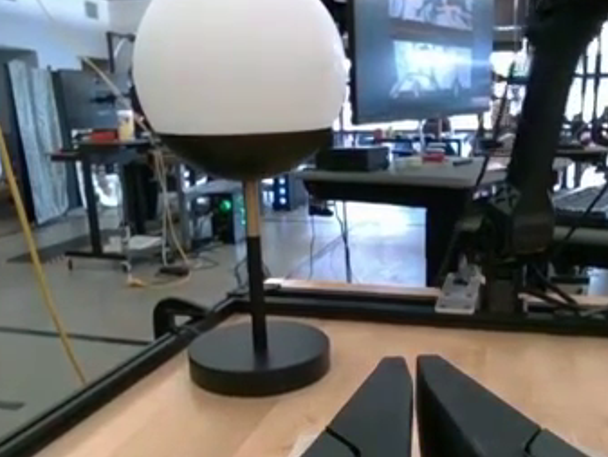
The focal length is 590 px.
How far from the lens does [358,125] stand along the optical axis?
50.48 inches

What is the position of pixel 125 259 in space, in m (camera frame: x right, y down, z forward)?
(-1.392, 0.250, 4.711)

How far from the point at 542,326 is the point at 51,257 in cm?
492.3

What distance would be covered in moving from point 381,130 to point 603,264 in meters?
0.580

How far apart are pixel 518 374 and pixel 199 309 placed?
415 millimetres

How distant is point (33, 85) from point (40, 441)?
5312 mm

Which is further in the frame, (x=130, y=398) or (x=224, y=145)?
(x=130, y=398)

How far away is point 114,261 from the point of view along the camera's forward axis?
5.009 m

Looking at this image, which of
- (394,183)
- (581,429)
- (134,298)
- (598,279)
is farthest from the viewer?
(134,298)

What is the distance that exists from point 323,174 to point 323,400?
853 millimetres

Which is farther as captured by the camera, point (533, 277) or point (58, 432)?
point (533, 277)

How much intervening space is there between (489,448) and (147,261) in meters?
4.820

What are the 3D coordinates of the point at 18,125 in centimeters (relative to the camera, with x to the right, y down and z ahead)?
(-236.2, -84.4, 513.1)

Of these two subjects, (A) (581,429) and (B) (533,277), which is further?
(B) (533,277)

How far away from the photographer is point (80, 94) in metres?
5.016

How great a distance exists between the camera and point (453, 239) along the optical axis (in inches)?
31.67

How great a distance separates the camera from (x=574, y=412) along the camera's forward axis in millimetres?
515

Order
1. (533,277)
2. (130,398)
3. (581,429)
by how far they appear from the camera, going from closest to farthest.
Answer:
(581,429)
(130,398)
(533,277)

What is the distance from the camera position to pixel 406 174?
4.184 ft

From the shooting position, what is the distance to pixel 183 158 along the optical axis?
570mm

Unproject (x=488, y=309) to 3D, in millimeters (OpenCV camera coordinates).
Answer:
(244, 107, 750)

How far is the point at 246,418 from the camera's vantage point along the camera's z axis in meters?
0.544

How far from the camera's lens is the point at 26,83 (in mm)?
5171
